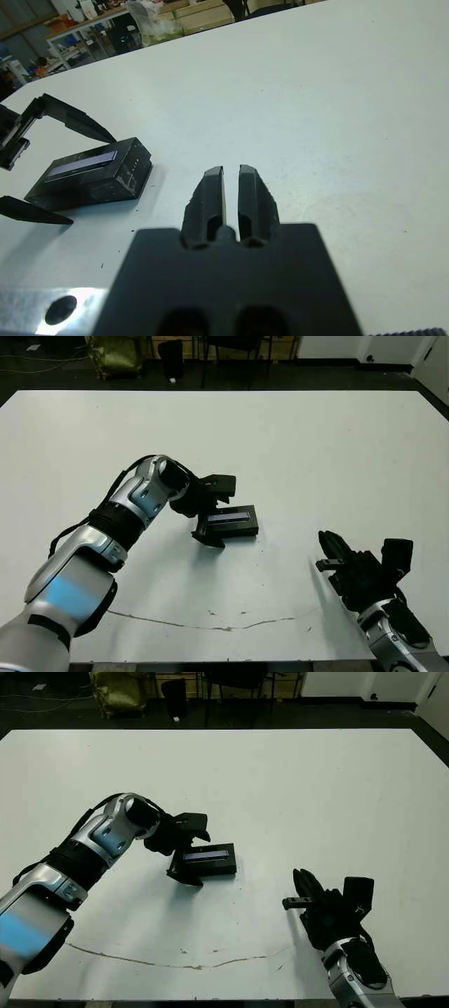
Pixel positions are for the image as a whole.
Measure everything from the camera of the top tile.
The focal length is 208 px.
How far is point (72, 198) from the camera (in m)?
0.199
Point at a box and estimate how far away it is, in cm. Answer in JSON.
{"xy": [105, 184], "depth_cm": 18.4}
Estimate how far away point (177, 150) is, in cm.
23.4
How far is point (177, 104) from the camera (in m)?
0.313
